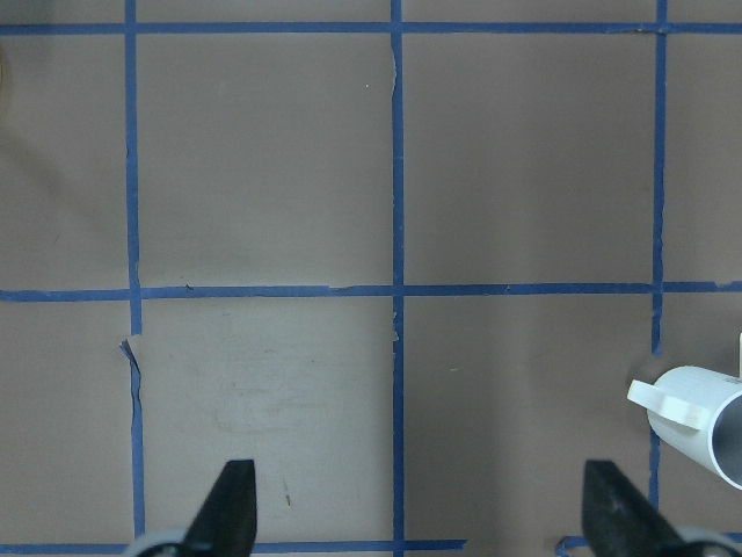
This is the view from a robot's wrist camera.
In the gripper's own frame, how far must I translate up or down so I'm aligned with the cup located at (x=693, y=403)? 2.6 inches down
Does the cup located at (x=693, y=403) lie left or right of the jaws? right
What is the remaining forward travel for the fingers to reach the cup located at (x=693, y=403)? approx. 10.1 inches
